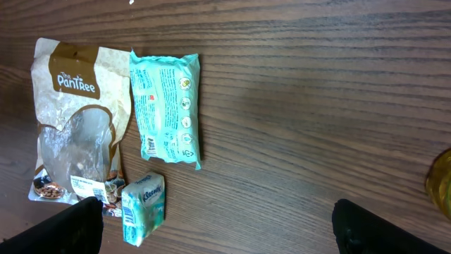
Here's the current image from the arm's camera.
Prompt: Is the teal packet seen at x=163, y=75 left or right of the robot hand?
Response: Left!

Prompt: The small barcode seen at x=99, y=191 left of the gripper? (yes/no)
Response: yes

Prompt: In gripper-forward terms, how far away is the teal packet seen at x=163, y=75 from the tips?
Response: The teal packet seen at x=163, y=75: 15.4cm.

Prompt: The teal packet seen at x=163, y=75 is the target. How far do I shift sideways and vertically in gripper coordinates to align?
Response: The sideways and vertical offset from the gripper's axis to the teal packet seen at x=163, y=75 is 6.0cm to the left and 2.3cm up.

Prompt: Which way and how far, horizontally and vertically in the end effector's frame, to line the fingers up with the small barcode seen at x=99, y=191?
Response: It's 16.1cm to the left and 12.8cm down in the gripper's frame.

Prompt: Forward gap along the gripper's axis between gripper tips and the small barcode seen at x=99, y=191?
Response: 15.9cm or so.

